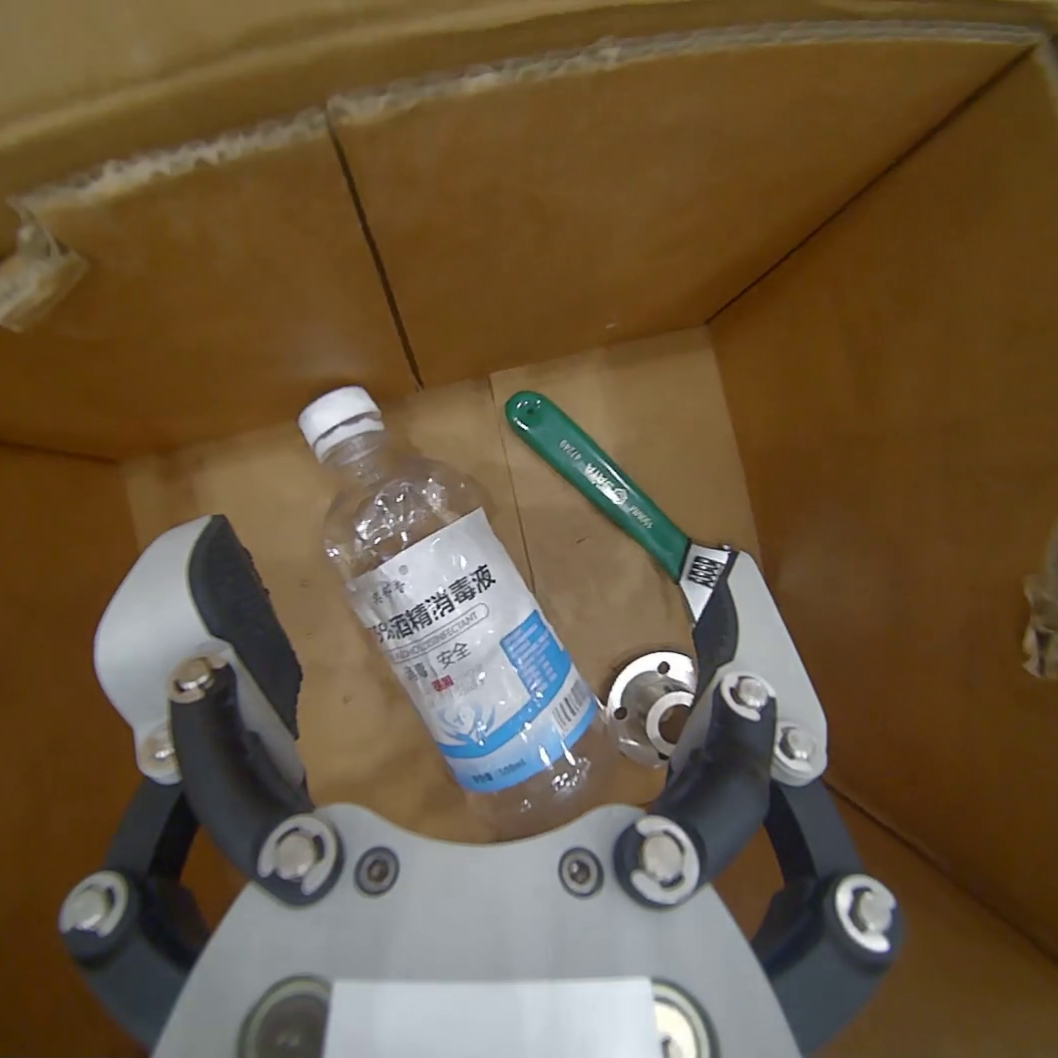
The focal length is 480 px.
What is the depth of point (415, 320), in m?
0.152
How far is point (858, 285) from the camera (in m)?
0.151
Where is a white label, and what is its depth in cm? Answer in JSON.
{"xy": [498, 692], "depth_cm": 16.3}
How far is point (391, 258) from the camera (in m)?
0.116
